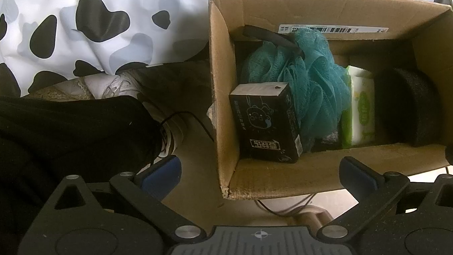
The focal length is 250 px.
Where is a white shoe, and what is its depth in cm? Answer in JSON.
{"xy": [112, 89], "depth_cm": 42.8}
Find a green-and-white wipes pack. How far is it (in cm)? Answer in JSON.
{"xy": [361, 109], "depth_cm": 29.1}
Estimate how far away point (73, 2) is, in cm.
20.7
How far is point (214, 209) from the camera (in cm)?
53.0
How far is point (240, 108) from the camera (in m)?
0.212
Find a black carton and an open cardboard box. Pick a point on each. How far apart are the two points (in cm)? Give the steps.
Black carton: at (266, 122), depth ≈ 20.5 cm
Open cardboard box: at (329, 162), depth ≈ 21.8 cm
Offset across the image ≈ 7.1 cm
Depth offset = 21.8 − 20.5 = 1.3 cm
Total distance = √(offset across the image² + depth offset²) = √(7.1² + 1.3²) = 7.2 cm
